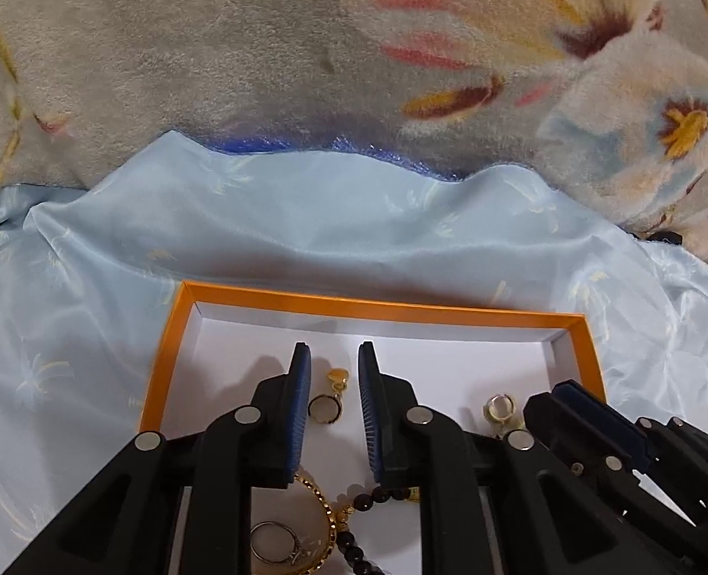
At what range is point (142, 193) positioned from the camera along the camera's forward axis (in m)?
0.147

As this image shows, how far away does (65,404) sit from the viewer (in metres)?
0.115

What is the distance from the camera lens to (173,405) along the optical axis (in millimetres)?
122

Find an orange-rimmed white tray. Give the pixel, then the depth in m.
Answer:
(169, 340), 0.120 m

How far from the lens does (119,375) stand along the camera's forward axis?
0.130 metres

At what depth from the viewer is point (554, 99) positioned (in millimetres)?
150

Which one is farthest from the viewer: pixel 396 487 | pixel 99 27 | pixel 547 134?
pixel 547 134

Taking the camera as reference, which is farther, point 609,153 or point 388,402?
point 609,153

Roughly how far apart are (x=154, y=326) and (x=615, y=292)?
27.9cm

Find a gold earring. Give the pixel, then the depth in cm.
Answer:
(327,400), 14.4 cm

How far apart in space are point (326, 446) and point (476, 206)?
0.446 feet

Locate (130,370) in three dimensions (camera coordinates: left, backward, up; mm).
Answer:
(108, -133, -43)

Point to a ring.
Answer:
(274, 550)

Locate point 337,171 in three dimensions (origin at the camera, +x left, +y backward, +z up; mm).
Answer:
(8, -166, 60)

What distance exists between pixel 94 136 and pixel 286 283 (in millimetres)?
165

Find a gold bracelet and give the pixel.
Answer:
(317, 535)

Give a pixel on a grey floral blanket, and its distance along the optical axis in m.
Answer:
(279, 48), 0.133 m

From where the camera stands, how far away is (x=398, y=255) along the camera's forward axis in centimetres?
14.6

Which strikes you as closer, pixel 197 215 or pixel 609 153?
pixel 197 215

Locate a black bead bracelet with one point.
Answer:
[365, 557]

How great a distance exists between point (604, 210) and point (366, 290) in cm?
23.0

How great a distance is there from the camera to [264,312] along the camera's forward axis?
14.7cm

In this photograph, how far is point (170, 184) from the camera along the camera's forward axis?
0.150 metres
